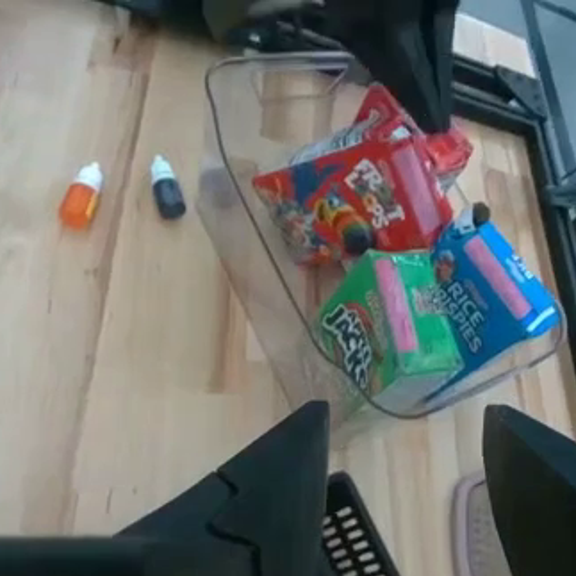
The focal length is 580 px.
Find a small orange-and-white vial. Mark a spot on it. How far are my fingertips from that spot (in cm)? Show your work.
Where the fingertips would meet: at (420, 423), depth ≈ 10.9 cm
Small orange-and-white vial: at (81, 198), depth ≈ 37.7 cm
Ahead = object depth - fingertip depth = 37.7 - 10.9 = 26.8 cm
Right of the fingertips ≈ -19.6 cm
Down from the fingertips ≈ -10.1 cm
Straight-line distance = sqrt(ahead^2 + right^2 + down^2) = sqrt(26.8^2 + (-19.6)^2 + (-10.1)^2) = 34.7 cm
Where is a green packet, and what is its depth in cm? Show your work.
Location: (382, 321)
Edges: (361, 258), (409, 409)
Size in the image = sqrt((409 - 361)^2 + (409 - 258)^2) = 158 px
Real size ≈ 8.8 cm
Depth = focal length * real size / size in the image = 580 * 8.8 / 158 = 32.3 cm
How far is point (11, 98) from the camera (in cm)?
40.6
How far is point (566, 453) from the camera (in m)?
0.08
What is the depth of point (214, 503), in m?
0.07
